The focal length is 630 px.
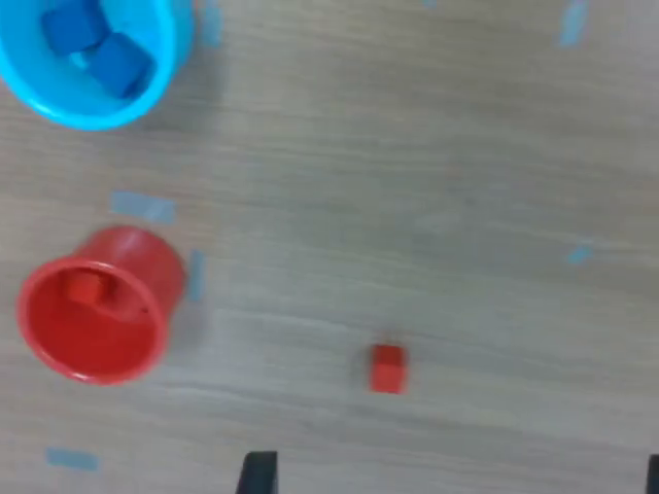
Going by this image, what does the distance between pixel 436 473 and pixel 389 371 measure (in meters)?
0.13

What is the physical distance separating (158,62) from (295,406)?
0.28 m

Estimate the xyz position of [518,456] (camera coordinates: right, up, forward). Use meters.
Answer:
(0.157, -0.172, 0.525)

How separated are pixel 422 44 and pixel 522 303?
19.9 centimetres

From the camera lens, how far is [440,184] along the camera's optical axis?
42.4cm

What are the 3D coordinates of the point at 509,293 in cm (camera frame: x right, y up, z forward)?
(13.1, -3.3, 45.8)

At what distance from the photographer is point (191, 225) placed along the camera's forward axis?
0.45 meters

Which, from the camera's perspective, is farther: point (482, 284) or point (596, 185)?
point (482, 284)

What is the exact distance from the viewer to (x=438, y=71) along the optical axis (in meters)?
0.39

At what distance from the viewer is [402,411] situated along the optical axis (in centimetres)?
51.2

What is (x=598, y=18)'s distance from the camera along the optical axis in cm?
37.3

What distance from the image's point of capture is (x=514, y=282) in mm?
454

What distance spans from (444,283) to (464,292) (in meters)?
0.02

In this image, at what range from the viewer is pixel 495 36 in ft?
1.25

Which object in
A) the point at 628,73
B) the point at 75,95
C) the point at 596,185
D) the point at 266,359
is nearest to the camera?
the point at 75,95

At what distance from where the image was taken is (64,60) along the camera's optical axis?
15.00 inches

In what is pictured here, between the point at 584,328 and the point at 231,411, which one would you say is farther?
the point at 231,411

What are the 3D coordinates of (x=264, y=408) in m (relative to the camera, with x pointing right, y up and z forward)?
(-0.053, -0.131, 0.519)

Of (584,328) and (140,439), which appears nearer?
(584,328)

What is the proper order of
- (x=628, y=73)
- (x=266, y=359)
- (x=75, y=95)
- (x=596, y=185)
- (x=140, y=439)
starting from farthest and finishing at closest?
(x=140, y=439), (x=266, y=359), (x=596, y=185), (x=628, y=73), (x=75, y=95)

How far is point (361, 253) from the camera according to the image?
0.45m

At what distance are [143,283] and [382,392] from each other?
21.6 cm

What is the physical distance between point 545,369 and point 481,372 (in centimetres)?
4.8
